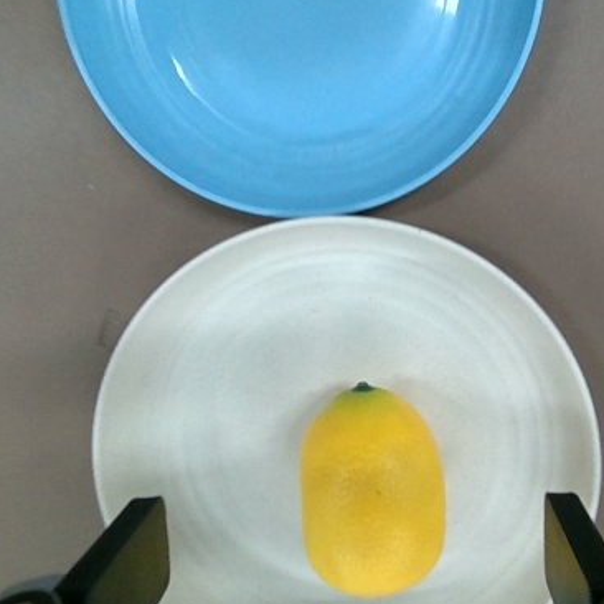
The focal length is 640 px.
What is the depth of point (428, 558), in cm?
25.0
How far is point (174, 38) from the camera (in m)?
0.278
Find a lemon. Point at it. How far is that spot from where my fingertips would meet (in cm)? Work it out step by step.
Where the fingertips would meet: at (356, 505), depth ≈ 16.4 cm
Lemon: at (370, 467), depth ≈ 24.5 cm
Forward = object depth − fingertip depth = 24.5 − 16.4 = 8.1 cm
Right of the fingertips ≈ 0.0 cm
Down from the fingertips ≈ 1.5 cm
Distance = √(forward² + right² + down²) = √(8.1² + 0.0² + 1.5²) = 8.2 cm
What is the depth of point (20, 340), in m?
0.313
